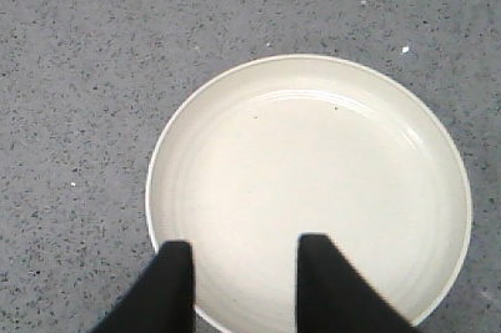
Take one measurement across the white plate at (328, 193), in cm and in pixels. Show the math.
Real size ≈ 19.2 cm
Edges: (153, 240), (460, 159)
Size in pixels = √((460 − 153)² + (240 − 159)²) = 318 px
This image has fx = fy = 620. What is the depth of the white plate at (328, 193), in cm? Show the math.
Distance = focal length × real size ÷ size in pixels = 620 × 19.2 ÷ 318 = 37.4 cm
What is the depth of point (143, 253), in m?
0.383
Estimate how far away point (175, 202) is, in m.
0.380
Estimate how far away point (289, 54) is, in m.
0.451
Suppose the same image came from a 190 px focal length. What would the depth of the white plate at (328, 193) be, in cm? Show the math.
Distance = focal length × real size ÷ size in pixels = 190 × 19.2 ÷ 318 = 11.5 cm
